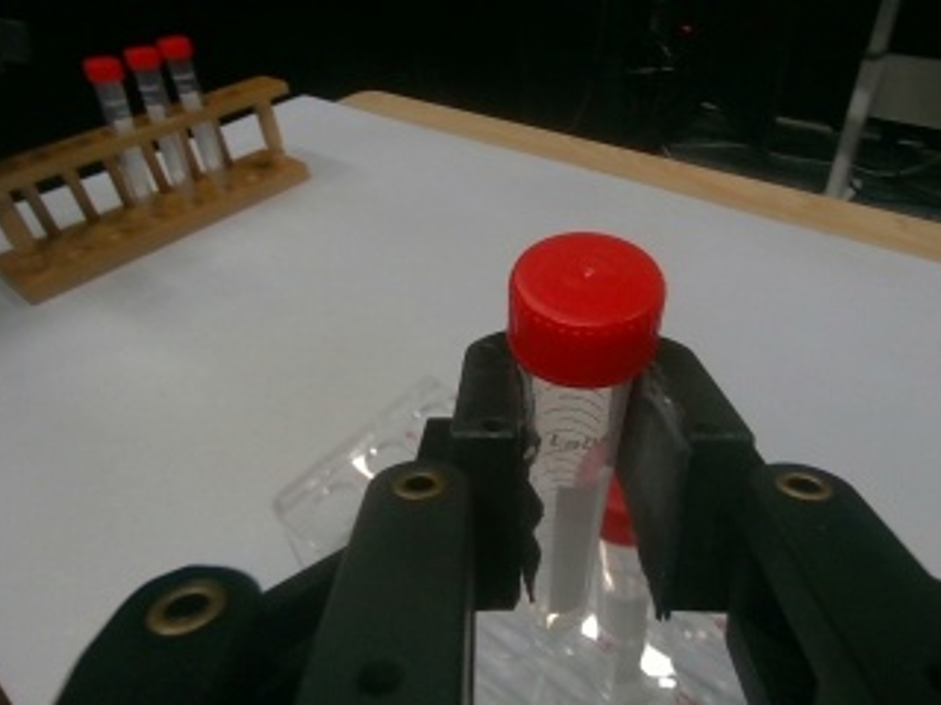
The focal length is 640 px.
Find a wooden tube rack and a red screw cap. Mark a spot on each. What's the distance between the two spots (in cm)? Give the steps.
Wooden tube rack: at (60, 257), depth ≈ 45.9 cm
Red screw cap: at (101, 66), depth ≈ 42.2 cm
Gap in the image plane ≈ 13.3 cm
Depth gap = 45.9 - 42.2 = 3.7 cm
Straight-line distance = sqrt(gap in the image plane^2 + depth gap^2) = sqrt(13.3^2 + 3.7^2) = 13.8 cm
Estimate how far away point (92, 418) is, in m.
0.351
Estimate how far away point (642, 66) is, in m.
1.868
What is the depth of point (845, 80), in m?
1.983
